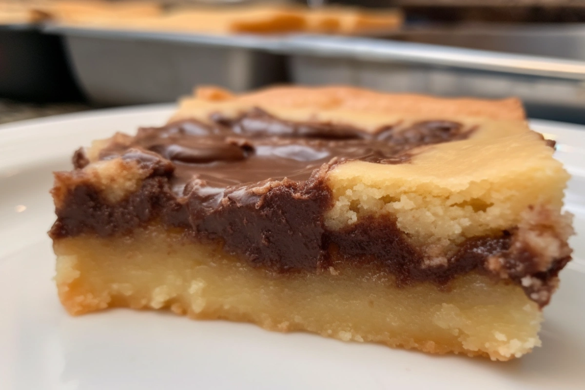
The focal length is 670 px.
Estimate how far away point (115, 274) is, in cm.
9.5
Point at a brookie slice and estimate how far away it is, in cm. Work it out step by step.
Position in the image: (323, 217)
Edge pixels: (56, 210), (569, 227)
Size in pixels = sqrt((569 - 56)^2 + (227 - 210)^2) = 513 px
Actual size ≈ 7.0 cm
Depth = focal length * actual size / size in pixels = 670 * 7.0 / 513 = 9.1 cm
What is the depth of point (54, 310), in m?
0.093
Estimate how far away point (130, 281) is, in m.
0.095
